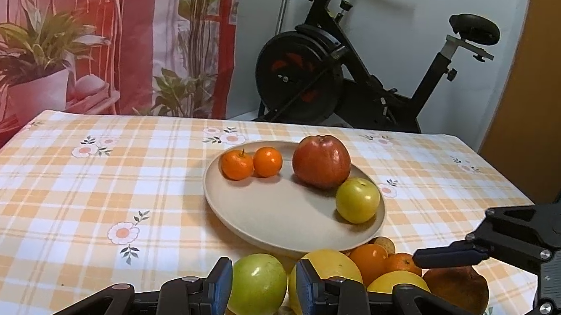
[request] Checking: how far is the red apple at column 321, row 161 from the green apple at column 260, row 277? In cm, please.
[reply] 17.5cm
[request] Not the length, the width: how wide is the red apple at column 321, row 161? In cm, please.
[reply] 6.7cm
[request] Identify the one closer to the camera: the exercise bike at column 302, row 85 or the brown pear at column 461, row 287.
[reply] the brown pear
